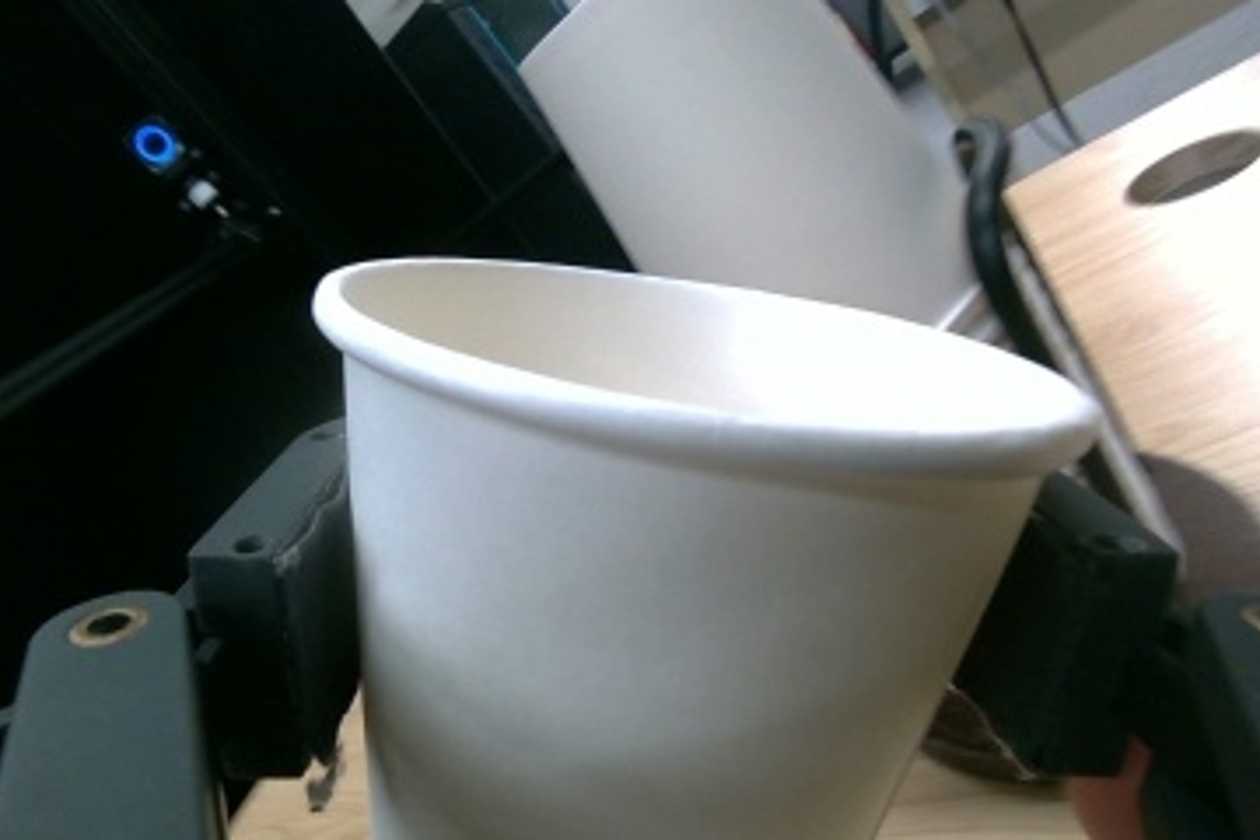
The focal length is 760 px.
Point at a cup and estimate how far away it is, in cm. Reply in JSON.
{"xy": [680, 526], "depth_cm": 5.3}
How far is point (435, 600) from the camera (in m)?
0.064
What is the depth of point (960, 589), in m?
0.061
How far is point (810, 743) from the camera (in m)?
0.062
